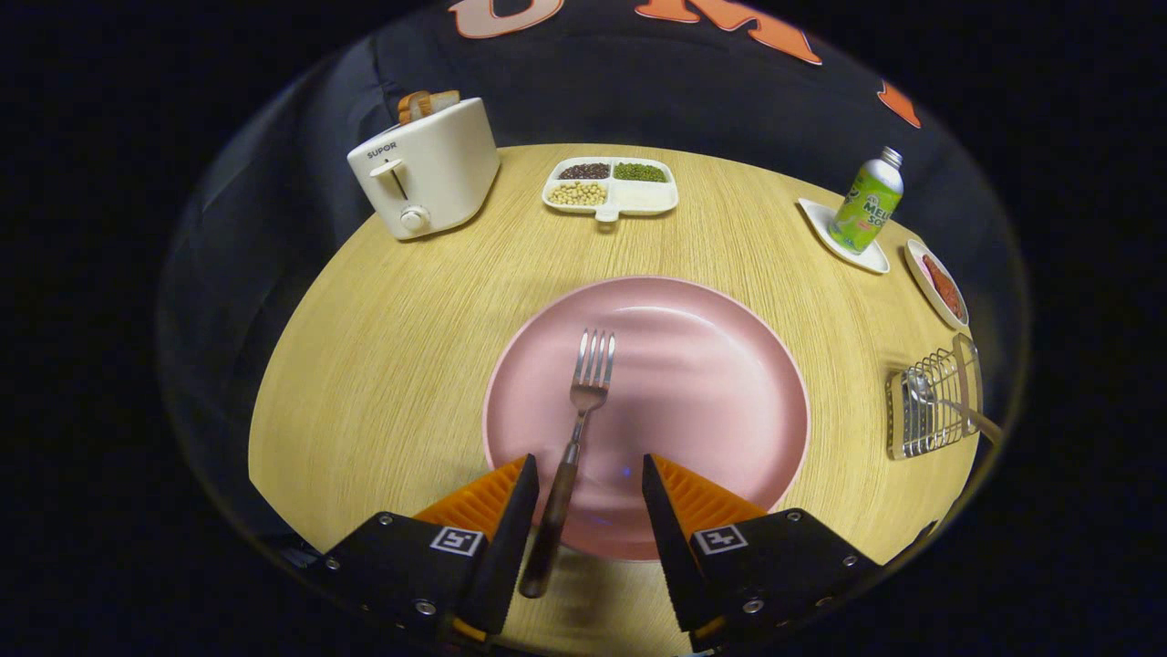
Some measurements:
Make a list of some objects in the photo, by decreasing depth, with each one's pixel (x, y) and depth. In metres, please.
1. white divided tray: [623, 197]; 0.304 m
2. white toaster: [432, 173]; 0.223 m
3. fork with brown handle: [591, 380]; 0.200 m
4. pink plate: [699, 382]; 0.198 m

